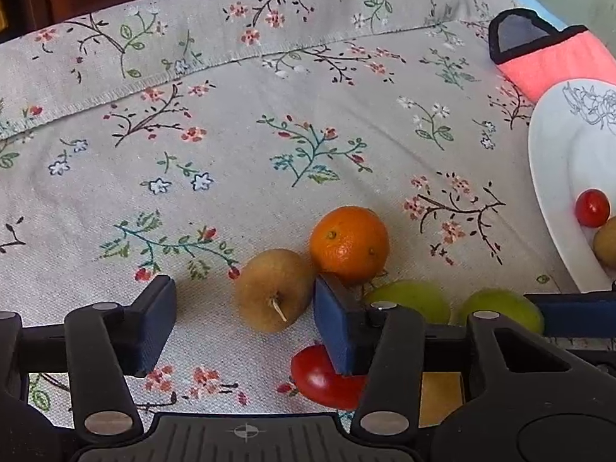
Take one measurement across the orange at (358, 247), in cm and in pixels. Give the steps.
Physical span ≈ 3.0 cm
Endpoints: (315, 227), (386, 261)
Span in pixels = sqrt((386 - 315)^2 + (261 - 227)^2) = 79 px
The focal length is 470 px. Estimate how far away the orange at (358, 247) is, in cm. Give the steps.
Distance from the camera = focal length * physical span / span in pixels = 470 * 3.0 / 79 = 17.8 cm
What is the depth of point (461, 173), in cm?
22.2
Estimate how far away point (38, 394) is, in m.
0.14
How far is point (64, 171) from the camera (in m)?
0.20
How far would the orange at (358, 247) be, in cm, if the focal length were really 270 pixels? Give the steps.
Distance from the camera = focal length * physical span / span in pixels = 270 * 3.0 / 79 = 10.3 cm
